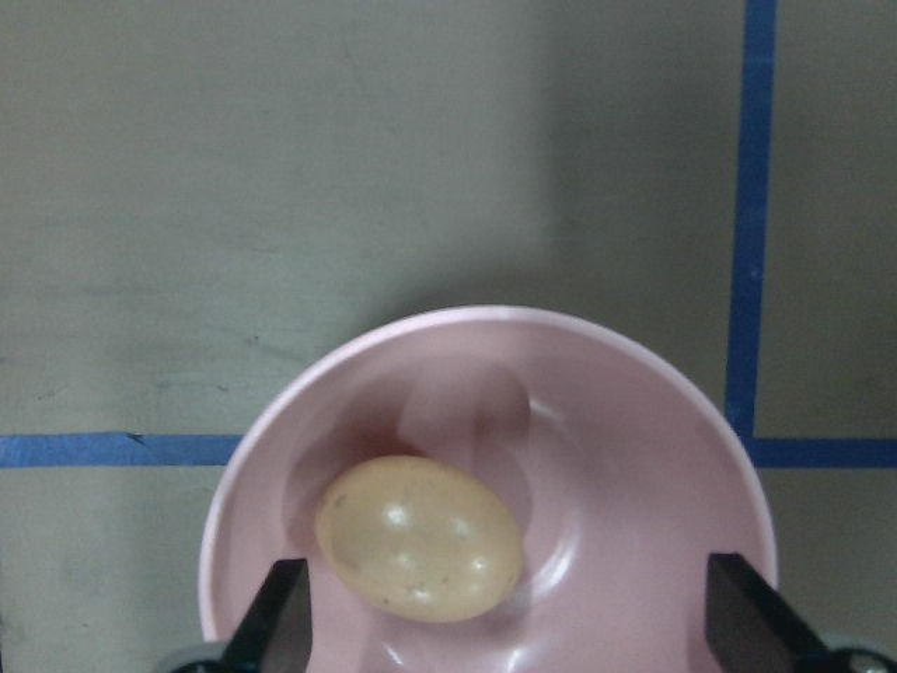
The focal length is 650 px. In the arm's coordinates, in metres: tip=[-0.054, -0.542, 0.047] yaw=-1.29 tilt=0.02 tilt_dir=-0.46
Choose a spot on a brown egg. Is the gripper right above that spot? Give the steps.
Brown egg: at (421, 540)
Spot straight below the gripper: (497, 546)
Error right in the image ≈ -0.021 m
Error up in the image ≈ 0.002 m
Image right, in the arm's axes = (cos(yaw), sin(yaw)) = (cos(-1.29), sin(-1.29)) = (0.277, -0.961)
Image up, in the arm's axes = (-sin(yaw), cos(yaw)) = (0.961, 0.277)
Move = error right × image right + error up × image up = -0.021 × (0.277, -0.961) + 0.002 × (0.961, 0.277) = (-0.004, 0.021) m
Goal = tip + move = (-0.054, -0.542) + (-0.004, 0.021) = (-0.058, -0.521) m
Distance to move = √((-0.004)² + 0.021²) = 0.021 m
Lined up (within 0.02 m)? 0.021 ≥ 0.02, so no
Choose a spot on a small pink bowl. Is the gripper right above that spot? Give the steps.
Small pink bowl: at (659, 421)
Spot straight below the gripper: (497, 546)
Error right in the image ≈ 0.039 m
Error up in the image ≈ 0.035 m
Image right, in the arm's axes = (cos(yaw), sin(yaw)) = (cos(-1.29), sin(-1.29)) = (0.277, -0.961)
Image up, in the arm's axes = (-sin(yaw), cos(yaw)) = (0.961, 0.277)
Move = error right × image right + error up × image up = 0.039 × (0.277, -0.961) + 0.035 × (0.961, 0.277) = (0.044, -0.028) m
Goal = tip + move = (-0.054, -0.542) + (0.044, -0.028) = (-0.010, -0.570) m
Distance to move = √(0.044² + (-0.028)²) = 0.052 m
Lined up (within 0.02 m)? 0.052 ≥ 0.02, so no
